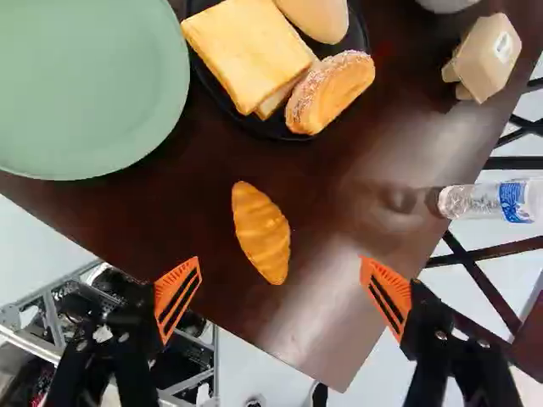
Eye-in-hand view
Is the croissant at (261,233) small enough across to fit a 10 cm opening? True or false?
True

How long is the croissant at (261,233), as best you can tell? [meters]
It's about 0.129 m long.

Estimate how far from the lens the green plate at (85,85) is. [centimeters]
Close to 21.6 cm.

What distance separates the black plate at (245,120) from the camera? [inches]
It's 10.3 in away.

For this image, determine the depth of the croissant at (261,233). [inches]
Around 9.5 in.

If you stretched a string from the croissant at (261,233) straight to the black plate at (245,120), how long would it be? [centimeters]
Looks like 14.6 cm.

